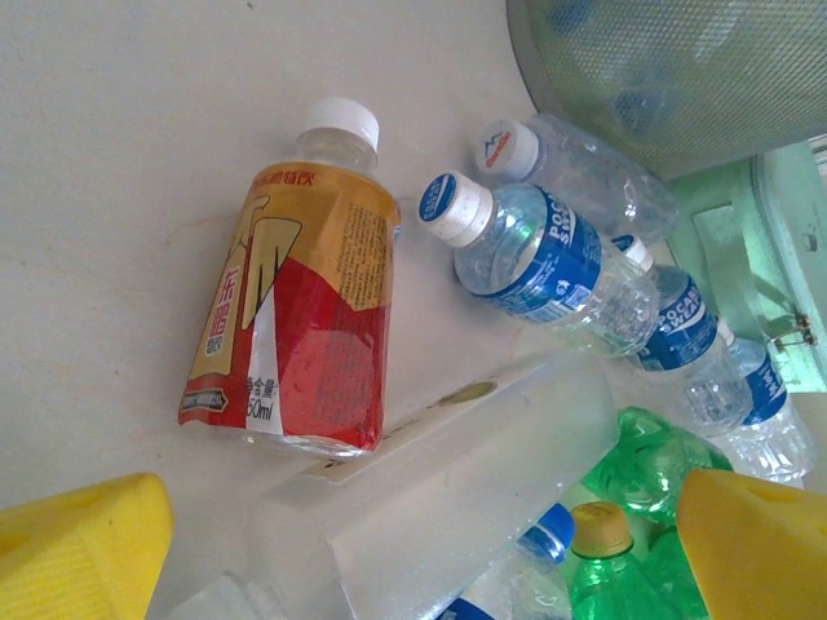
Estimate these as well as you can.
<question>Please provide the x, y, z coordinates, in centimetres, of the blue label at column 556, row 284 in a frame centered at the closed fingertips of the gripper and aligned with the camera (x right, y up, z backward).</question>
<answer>6.6, 4.7, -14.9</answer>
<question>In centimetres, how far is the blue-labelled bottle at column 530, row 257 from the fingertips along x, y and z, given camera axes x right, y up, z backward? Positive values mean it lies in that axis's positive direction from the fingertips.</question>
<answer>5.1, 5.8, -13.9</answer>
